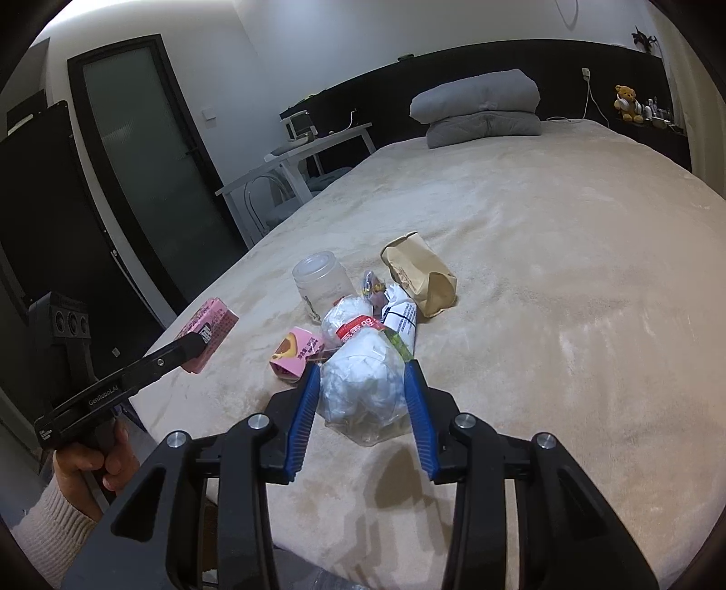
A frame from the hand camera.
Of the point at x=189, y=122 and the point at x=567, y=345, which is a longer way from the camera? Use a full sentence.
Between the point at x=189, y=122 and the point at x=567, y=345, the one lying at greater depth is the point at x=189, y=122.
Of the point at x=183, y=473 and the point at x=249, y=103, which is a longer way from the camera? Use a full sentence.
Between the point at x=183, y=473 and the point at x=249, y=103, the one lying at greater depth is the point at x=249, y=103.
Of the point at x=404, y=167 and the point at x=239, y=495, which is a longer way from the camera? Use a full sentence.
Between the point at x=404, y=167 and the point at x=239, y=495, the one lying at greater depth is the point at x=404, y=167.
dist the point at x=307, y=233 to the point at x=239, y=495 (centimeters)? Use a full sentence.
In the real scene, the point at x=307, y=233 and the point at x=239, y=495 are separated by 68.8 cm, point to point.
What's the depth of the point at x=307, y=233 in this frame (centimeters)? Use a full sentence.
The camera is separated from the point at x=307, y=233 by 69.2 cm.
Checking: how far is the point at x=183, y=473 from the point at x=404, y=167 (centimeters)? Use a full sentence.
The straight-line distance between the point at x=183, y=473 and the point at x=404, y=167 is 110.7 cm.
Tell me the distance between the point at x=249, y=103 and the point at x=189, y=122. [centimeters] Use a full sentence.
The point at x=249, y=103 and the point at x=189, y=122 are 58.5 cm apart.
